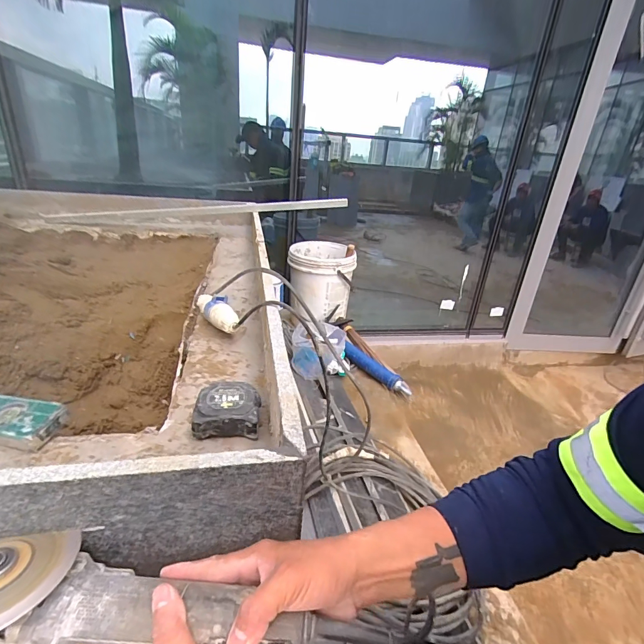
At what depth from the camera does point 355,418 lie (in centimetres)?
113.9

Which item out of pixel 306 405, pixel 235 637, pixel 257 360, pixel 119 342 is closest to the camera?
pixel 235 637

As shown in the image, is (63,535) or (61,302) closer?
(63,535)

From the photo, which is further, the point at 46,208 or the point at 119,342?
the point at 46,208

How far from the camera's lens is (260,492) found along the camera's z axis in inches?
13.28

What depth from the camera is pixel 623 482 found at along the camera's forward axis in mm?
284

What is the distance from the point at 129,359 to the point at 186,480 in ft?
2.154

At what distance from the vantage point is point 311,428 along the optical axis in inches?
36.57

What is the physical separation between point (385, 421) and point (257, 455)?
2.999ft

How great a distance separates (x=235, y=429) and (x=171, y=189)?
2.294m

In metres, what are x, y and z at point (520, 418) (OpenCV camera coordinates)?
(1.186, 0.577, 2.225)

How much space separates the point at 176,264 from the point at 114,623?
1.192 meters

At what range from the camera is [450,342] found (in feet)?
8.686

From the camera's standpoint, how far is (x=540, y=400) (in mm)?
2488

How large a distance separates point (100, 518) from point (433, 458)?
1.791 metres

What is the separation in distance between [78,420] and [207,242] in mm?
961

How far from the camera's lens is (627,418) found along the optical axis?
0.303m

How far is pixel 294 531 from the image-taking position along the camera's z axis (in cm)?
36.5

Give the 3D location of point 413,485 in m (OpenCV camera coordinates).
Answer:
(0.218, 0.388, 0.887)

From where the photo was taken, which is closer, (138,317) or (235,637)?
(235,637)

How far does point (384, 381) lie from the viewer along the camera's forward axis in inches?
53.03

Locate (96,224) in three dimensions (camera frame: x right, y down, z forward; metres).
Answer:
(-0.941, -0.406, 1.555)

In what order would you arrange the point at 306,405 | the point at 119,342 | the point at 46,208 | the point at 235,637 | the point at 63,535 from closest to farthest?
1. the point at 235,637
2. the point at 63,535
3. the point at 119,342
4. the point at 306,405
5. the point at 46,208
